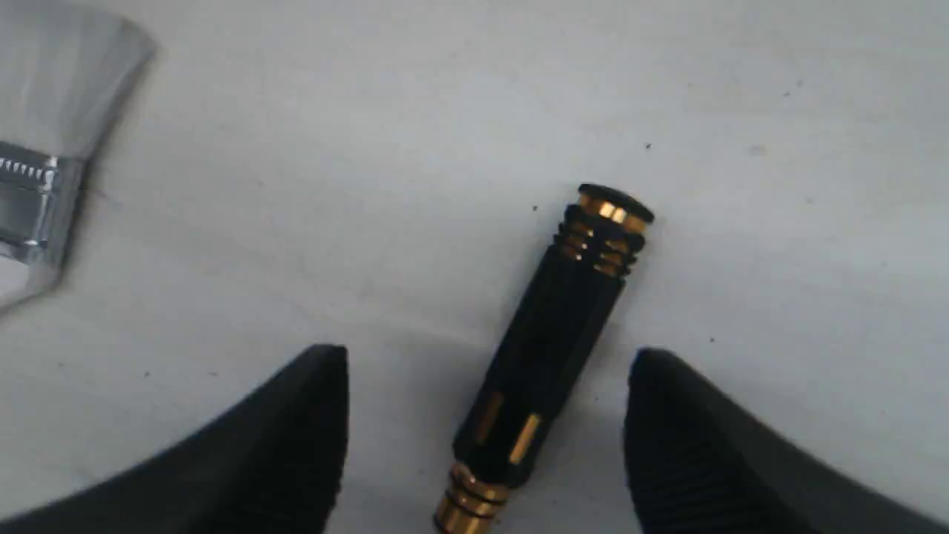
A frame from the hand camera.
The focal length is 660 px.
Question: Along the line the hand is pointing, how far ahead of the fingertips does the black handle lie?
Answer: Roughly 1.9 centimetres.

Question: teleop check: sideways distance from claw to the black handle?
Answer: Right by 1.4 centimetres.

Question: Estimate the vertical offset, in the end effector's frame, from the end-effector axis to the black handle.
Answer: Up by 0.2 centimetres.

